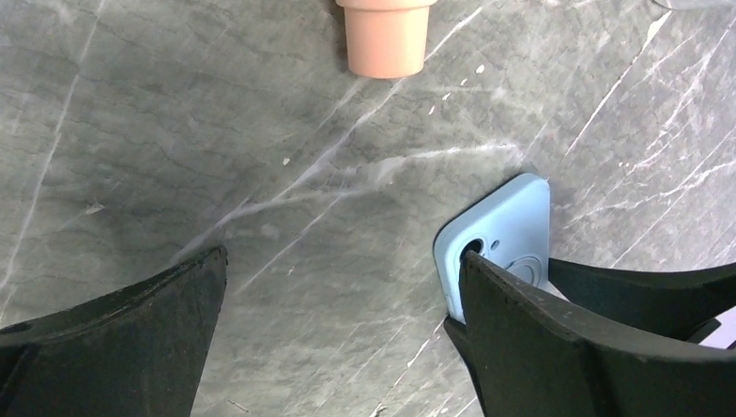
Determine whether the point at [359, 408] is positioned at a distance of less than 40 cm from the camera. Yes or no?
yes
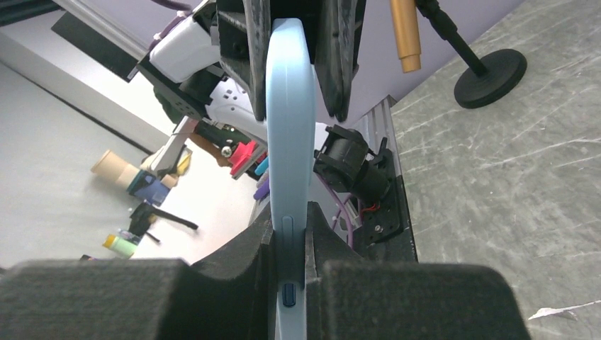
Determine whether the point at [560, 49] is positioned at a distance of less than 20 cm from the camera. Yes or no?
no
